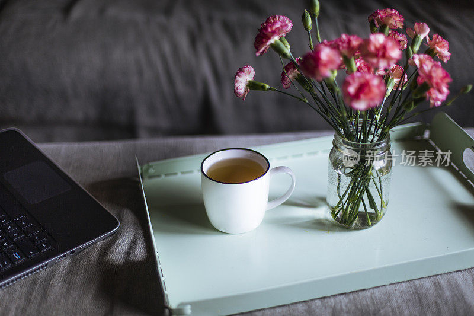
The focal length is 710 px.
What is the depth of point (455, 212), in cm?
92.9
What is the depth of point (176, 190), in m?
0.994
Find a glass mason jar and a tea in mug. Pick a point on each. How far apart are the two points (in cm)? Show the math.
Glass mason jar: pixel (358, 181), depth ≈ 87.0 cm
Tea in mug: pixel (235, 171), depth ≈ 90.7 cm
Gap across the image ≈ 15.2 cm
Depth gap = 90.7 - 87.0 = 3.7 cm
Total distance = √(gap across the image² + depth gap²) = √(15.2² + 3.7²) = 15.6 cm
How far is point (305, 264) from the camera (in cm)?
84.9
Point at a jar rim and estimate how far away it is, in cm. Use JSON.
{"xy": [362, 145], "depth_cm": 83.2}
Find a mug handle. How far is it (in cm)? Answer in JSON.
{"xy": [290, 189], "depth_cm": 91.0}
